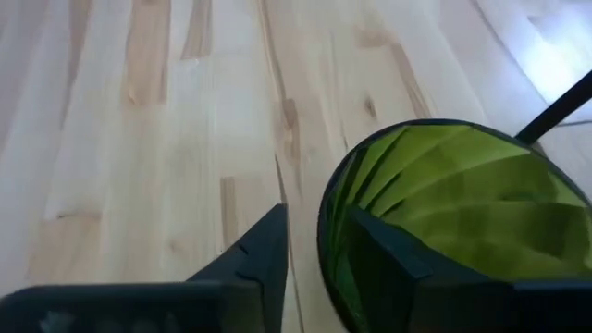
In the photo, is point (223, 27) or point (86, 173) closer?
point (86, 173)

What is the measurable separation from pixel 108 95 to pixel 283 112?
16.3cm

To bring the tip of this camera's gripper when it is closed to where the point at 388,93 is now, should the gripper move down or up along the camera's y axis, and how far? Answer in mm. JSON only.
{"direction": "up", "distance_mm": 81}

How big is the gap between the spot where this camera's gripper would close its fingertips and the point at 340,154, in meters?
0.133

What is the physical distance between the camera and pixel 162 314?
35mm

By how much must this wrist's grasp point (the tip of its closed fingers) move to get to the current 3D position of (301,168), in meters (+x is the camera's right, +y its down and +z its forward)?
(-0.005, -0.017, 0.123)

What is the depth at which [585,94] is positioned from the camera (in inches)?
6.03

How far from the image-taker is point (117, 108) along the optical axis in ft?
0.876

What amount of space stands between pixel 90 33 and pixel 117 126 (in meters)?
0.134

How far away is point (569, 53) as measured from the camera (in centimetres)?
27.4

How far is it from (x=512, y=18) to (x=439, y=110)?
0.484 ft

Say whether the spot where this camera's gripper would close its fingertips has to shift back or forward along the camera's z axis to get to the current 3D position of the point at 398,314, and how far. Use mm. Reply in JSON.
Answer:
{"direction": "back", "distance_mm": 42}

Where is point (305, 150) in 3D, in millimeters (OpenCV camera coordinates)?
(10, -13, 239)

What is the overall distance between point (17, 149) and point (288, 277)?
0.822 ft

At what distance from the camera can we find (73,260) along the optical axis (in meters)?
0.208

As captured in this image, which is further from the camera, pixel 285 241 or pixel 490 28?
pixel 490 28

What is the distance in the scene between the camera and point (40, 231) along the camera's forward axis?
0.218 m

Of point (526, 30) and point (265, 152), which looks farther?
point (526, 30)

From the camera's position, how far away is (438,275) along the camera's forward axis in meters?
0.061

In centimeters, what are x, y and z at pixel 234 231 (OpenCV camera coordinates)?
(-4.2, 4.6, 21.2)

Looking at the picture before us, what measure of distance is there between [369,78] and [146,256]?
0.230 m

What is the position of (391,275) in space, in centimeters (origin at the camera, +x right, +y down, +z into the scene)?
(2.3, 2.5, 7.0)

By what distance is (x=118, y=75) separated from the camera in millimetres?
285

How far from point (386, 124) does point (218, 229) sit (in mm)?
155

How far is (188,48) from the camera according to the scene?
297mm

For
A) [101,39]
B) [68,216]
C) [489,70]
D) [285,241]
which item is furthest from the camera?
[101,39]

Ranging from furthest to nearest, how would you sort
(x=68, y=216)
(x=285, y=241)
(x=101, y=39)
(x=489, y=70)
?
(x=101, y=39)
(x=489, y=70)
(x=68, y=216)
(x=285, y=241)
